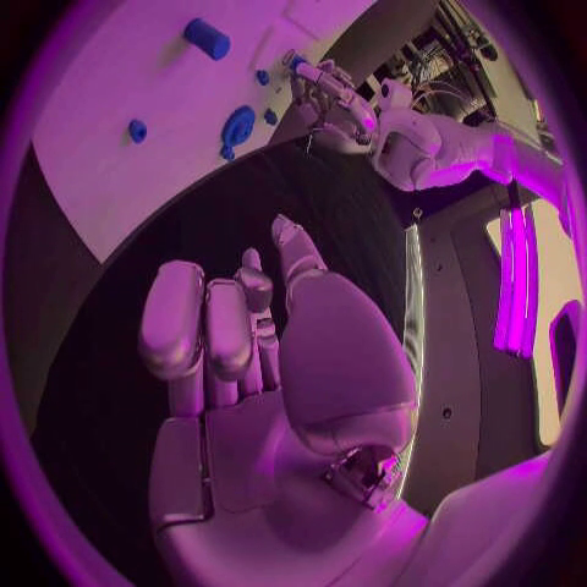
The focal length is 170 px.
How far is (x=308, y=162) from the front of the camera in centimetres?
98.9

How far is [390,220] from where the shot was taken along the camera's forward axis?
1.729 meters

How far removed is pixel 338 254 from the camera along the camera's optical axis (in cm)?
96.4

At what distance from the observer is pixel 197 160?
0.191 metres

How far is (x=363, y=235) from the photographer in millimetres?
1204

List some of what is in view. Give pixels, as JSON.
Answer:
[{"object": "white task board", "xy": [110, 160]}]

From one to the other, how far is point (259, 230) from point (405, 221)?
2614mm

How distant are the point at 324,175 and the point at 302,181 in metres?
0.270

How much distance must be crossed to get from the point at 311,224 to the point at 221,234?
1.615ft

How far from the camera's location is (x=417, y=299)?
5.046 ft

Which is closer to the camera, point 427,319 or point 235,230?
point 235,230

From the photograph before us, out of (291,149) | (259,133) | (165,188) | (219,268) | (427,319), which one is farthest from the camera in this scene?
(427,319)

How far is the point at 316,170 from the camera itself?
40.05 inches

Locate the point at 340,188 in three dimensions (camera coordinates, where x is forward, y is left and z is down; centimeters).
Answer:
(114.8, -39.9, -64.9)

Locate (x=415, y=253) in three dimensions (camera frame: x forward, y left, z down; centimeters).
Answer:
(182.8, -170.7, -42.9)

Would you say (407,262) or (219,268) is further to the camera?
(407,262)

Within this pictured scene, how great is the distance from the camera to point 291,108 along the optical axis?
272 mm

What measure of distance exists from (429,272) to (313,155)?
5.890 feet
